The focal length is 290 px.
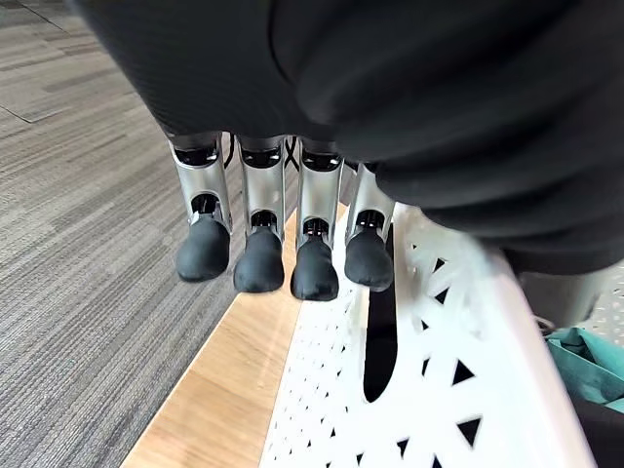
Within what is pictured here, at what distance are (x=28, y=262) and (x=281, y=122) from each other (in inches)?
31.42

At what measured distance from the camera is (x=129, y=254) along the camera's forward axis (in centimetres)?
69.8

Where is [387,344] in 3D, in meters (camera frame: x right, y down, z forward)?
(0.026, 0.038, 0.113)

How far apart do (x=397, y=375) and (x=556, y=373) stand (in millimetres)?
40

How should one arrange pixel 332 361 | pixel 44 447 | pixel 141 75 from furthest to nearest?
pixel 44 447, pixel 332 361, pixel 141 75

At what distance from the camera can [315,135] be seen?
2.82 inches

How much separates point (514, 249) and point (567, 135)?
0.028 m

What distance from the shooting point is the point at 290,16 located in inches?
1.76

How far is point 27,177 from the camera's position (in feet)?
2.389

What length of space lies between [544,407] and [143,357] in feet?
2.220

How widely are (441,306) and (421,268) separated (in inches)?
0.65

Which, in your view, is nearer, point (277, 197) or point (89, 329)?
point (277, 197)

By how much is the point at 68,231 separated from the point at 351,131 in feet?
2.795

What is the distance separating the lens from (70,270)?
62.6cm

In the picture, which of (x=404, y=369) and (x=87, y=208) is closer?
(x=404, y=369)

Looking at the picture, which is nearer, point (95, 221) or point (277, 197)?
point (277, 197)

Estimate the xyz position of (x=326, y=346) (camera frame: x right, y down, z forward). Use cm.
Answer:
(0.4, 5.8, 16.7)

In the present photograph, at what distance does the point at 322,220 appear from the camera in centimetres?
12.9

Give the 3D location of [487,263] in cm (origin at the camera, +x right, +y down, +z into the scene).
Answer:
(3.9, 0.4, 6.8)

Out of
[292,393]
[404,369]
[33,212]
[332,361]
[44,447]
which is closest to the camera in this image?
[404,369]

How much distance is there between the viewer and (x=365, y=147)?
0.206 ft

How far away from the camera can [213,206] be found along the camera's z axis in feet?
0.378

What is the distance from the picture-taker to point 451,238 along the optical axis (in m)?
0.079
